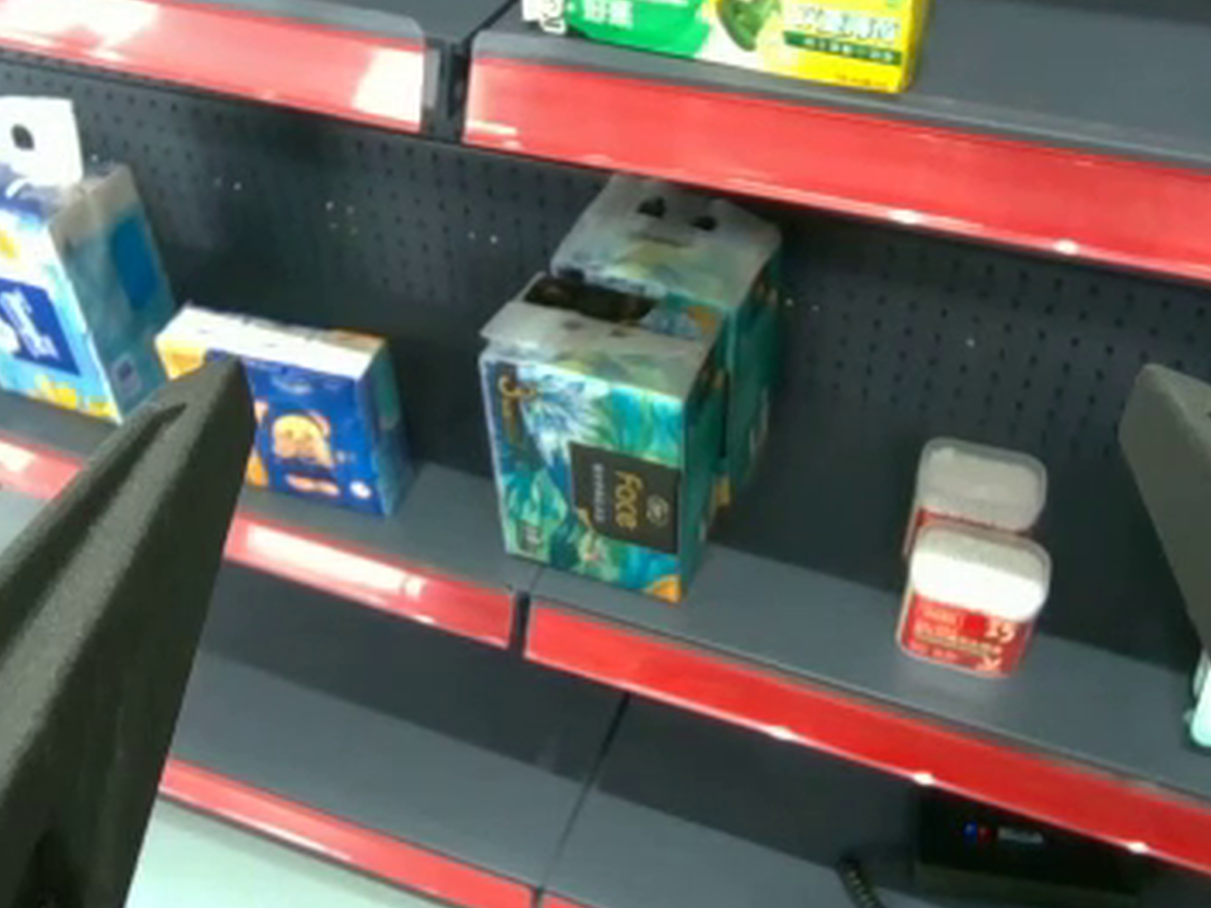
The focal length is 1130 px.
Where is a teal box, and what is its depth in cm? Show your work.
Pixel: (43, 245)
Endpoints: (18, 176), (98, 414)
Span in pixels = √((98 − 18)² + (414 − 176)²) = 251 px
True span ≈ 18.1 cm
Depth = focal length × true span ÷ span in pixels = 1130 × 18.1 ÷ 251 = 81.5 cm
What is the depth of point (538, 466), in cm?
70.9
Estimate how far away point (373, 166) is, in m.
0.899
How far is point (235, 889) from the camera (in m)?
1.009
